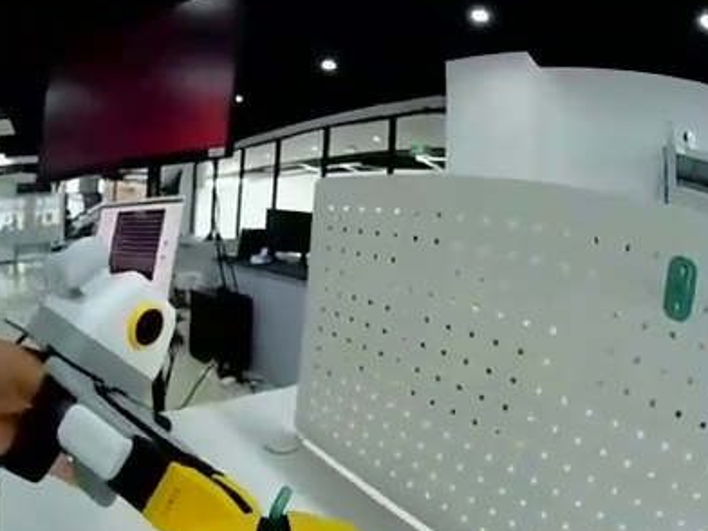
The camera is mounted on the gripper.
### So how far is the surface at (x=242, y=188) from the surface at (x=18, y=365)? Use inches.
approx 234.9 in

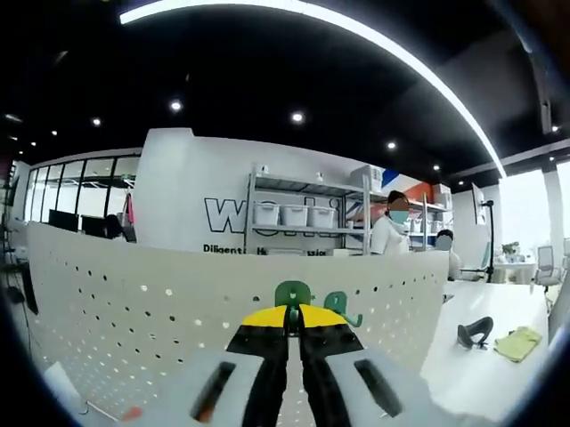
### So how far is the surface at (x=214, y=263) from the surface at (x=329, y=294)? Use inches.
approx 4.3 in

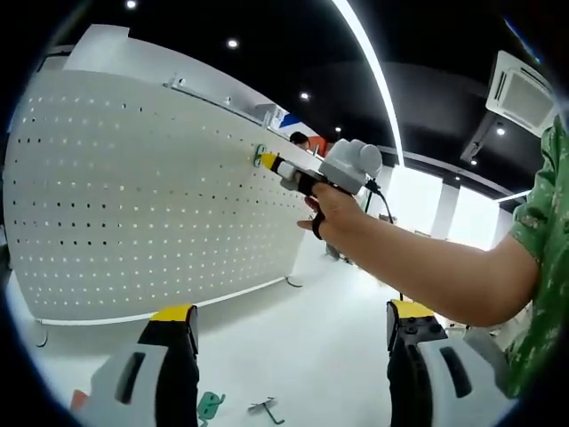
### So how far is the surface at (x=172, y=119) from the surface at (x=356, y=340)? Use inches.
approx 21.3 in

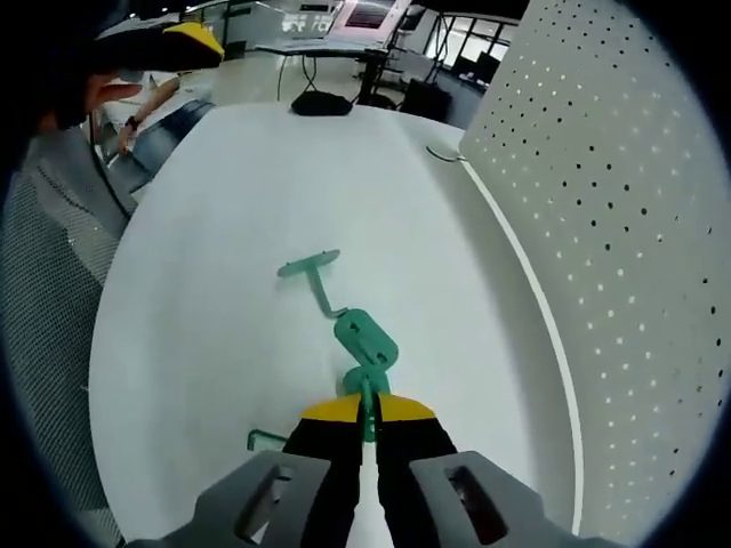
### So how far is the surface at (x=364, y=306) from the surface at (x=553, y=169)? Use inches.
approx 9.3 in

